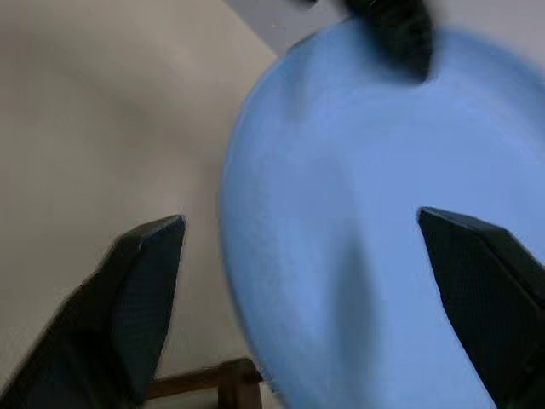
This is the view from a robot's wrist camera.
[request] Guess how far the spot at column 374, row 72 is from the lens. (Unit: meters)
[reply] 0.151 meters
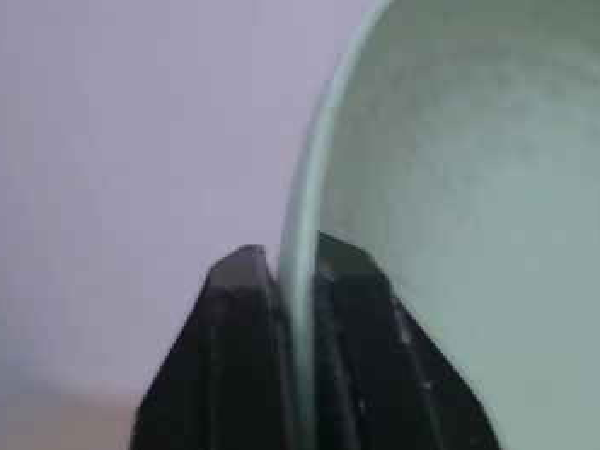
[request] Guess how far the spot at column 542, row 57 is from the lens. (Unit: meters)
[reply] 0.161 meters
